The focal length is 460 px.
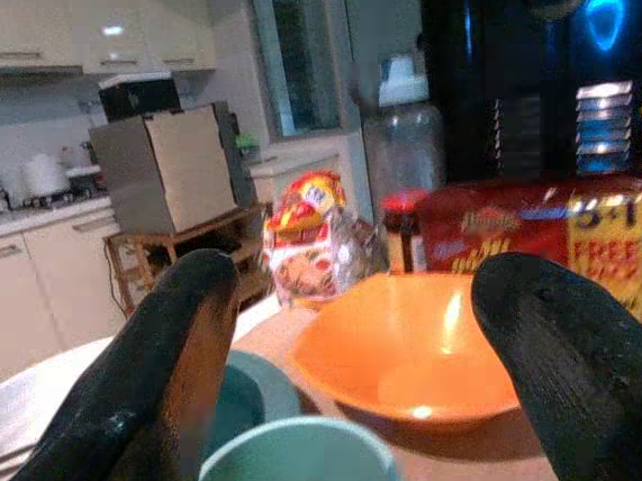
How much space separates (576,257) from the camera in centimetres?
34.2

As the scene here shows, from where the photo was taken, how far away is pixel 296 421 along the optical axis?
204mm

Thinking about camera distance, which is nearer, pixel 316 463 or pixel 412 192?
pixel 316 463

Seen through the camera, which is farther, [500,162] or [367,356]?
[500,162]

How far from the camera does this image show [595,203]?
327 mm

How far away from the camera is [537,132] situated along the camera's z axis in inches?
20.44

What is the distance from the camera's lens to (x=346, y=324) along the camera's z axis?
0.37 metres

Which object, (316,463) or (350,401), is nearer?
(316,463)

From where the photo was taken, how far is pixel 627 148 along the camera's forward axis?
0.47m

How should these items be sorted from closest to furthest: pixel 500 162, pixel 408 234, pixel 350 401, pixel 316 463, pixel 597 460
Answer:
pixel 597 460 < pixel 316 463 < pixel 350 401 < pixel 408 234 < pixel 500 162

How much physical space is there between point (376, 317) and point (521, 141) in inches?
11.97

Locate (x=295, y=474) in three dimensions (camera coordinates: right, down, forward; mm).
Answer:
(-11, 102, 198)

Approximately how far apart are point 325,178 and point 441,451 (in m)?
0.33

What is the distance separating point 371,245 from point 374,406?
31.0cm

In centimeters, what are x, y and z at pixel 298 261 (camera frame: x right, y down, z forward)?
(-2.5, 2.2, 49.6)

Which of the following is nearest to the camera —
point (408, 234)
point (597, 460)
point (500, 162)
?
point (597, 460)

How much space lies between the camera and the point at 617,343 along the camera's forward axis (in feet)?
0.21

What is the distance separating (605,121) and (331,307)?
0.36 metres

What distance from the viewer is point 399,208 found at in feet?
1.57

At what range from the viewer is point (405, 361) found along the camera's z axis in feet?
1.17

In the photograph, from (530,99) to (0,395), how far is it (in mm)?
561

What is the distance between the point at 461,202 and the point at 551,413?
0.33m

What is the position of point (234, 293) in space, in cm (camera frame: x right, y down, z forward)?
(-1.8, 1.1, 9.6)
